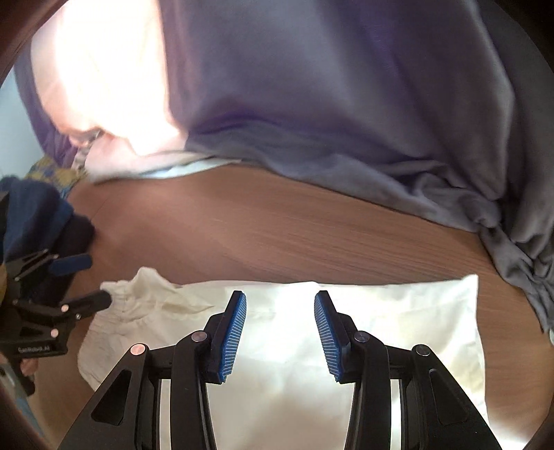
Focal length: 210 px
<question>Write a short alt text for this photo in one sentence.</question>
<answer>A black robot gripper reaches over a white cloth spread on a brown wooden table, with a grey-purple fabric behind it.</answer>
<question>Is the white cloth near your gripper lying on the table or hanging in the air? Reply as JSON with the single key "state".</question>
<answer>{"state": "lying on the table"}</answer>
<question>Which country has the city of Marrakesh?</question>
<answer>Morocco</answer>
<question>Need the closer of the point at <207, 128> and the brown wooden table near <277, 228> to the camera.</question>
<answer>the brown wooden table near <277, 228></answer>
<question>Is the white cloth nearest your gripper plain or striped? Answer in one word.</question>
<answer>Plain</answer>
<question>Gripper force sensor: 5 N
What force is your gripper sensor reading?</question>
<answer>The gripper force sensor reads 5 N.</answer>
<question>Tell me the distance from the camera to the point near <408, 318>. Give it in inches. A rough figure will do.</question>
<answer>roughly 6 inches</answer>
